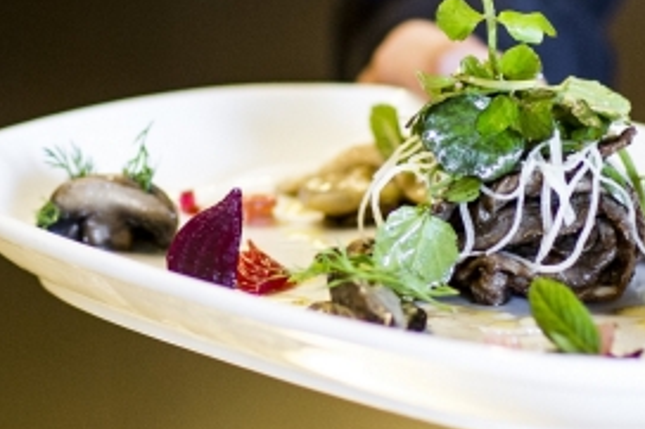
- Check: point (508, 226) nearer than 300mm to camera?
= No
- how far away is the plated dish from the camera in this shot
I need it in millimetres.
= 643
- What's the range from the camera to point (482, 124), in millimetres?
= 684
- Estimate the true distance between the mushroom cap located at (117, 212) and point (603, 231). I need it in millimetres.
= 144
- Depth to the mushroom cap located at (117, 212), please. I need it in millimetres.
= 710
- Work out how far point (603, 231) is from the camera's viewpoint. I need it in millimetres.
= 686
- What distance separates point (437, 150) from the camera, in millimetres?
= 681
